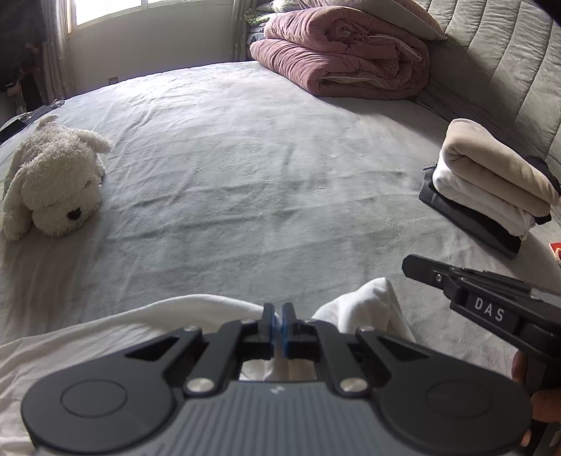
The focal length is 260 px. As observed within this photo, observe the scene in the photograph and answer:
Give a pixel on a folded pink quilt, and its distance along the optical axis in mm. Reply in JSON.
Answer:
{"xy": [343, 53], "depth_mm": 627}

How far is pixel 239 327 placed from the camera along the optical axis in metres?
0.101

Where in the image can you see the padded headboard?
(508, 53)

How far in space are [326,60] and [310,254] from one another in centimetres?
66.6

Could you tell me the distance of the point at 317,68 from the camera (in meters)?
0.625

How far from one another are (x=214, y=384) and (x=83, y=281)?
25.9 cm

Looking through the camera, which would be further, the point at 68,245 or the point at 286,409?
the point at 68,245

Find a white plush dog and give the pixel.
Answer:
[53,182]

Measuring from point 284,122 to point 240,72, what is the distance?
0.590 meters

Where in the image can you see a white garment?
(367,309)

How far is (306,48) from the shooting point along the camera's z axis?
2.209ft

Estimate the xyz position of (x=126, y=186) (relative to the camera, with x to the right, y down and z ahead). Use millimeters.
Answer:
(-227, -91, 345)

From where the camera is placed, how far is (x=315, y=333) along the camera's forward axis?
100 mm

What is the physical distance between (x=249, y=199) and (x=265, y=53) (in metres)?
0.879

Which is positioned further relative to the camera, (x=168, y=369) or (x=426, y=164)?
(x=426, y=164)

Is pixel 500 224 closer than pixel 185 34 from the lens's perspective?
Yes

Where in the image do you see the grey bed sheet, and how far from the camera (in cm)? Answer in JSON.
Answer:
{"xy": [245, 158], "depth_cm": 40.2}

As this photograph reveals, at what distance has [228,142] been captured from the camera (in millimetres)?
436

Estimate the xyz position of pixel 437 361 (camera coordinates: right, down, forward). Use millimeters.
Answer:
(48, 35, 63)

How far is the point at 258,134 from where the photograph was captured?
18.23 inches

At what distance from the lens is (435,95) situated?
2.342 ft

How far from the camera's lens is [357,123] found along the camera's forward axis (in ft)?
1.786
